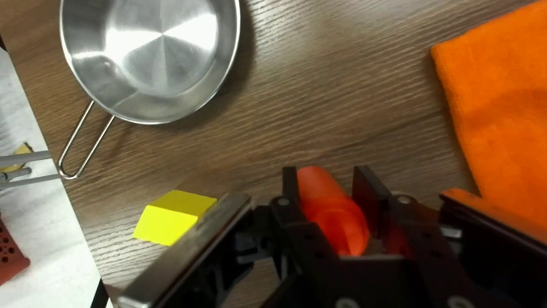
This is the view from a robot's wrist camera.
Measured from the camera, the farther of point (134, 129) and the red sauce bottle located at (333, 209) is point (134, 129).
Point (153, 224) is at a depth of nine inches.
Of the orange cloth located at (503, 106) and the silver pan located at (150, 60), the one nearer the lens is the orange cloth.
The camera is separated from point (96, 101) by nine inches.
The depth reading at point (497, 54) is eight inches.
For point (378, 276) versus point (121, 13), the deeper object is point (121, 13).
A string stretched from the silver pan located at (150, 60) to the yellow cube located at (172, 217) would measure five inches.
